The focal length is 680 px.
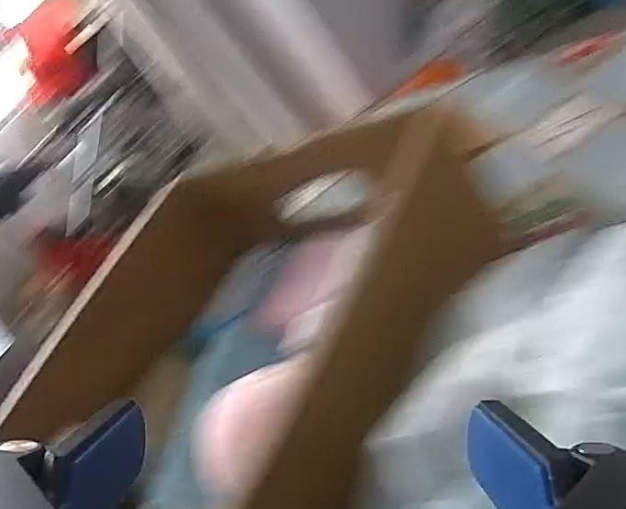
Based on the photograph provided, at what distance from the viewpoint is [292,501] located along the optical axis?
0.310 meters

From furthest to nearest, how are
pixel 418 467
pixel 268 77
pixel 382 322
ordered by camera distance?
1. pixel 268 77
2. pixel 382 322
3. pixel 418 467

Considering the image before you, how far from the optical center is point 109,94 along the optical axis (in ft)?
8.060

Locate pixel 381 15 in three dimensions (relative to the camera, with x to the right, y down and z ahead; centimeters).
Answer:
(21.3, -74.2, 201.6)

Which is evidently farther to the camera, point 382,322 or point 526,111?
point 526,111

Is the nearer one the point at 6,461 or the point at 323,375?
the point at 6,461

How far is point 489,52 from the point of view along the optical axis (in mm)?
1897

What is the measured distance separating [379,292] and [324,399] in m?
0.070

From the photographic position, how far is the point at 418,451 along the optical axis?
0.932ft

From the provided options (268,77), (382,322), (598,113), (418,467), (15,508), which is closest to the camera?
(15,508)

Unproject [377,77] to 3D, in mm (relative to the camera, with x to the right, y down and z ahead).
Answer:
(194, -536, 2012)

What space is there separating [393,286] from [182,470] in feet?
0.676

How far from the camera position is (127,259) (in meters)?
0.598

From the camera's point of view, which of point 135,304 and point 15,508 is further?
point 135,304

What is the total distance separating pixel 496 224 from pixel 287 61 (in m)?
1.641

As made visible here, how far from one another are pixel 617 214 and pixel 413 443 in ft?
0.896

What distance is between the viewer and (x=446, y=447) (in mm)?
278

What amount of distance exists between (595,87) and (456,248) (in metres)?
0.291

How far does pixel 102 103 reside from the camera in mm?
2462

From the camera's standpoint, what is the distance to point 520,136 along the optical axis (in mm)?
614

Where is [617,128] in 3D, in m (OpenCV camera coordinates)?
(0.258, -0.107, 0.531)

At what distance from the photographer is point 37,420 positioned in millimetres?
498

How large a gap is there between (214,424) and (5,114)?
289.0 cm
